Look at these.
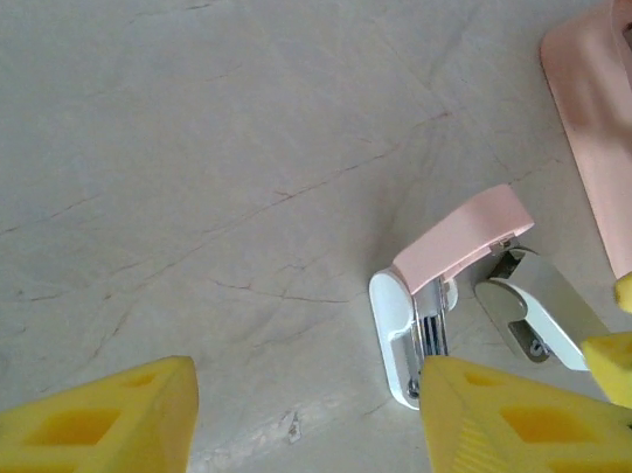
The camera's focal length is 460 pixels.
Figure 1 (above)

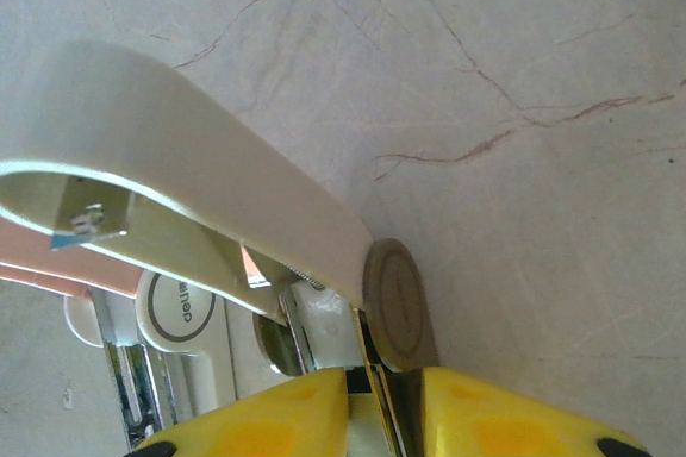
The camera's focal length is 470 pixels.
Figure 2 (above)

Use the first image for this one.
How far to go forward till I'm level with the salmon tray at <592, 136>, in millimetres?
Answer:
178
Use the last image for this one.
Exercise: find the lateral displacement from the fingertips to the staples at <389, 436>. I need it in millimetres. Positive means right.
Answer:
1
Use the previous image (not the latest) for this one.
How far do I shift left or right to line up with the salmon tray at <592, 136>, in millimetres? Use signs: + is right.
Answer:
161
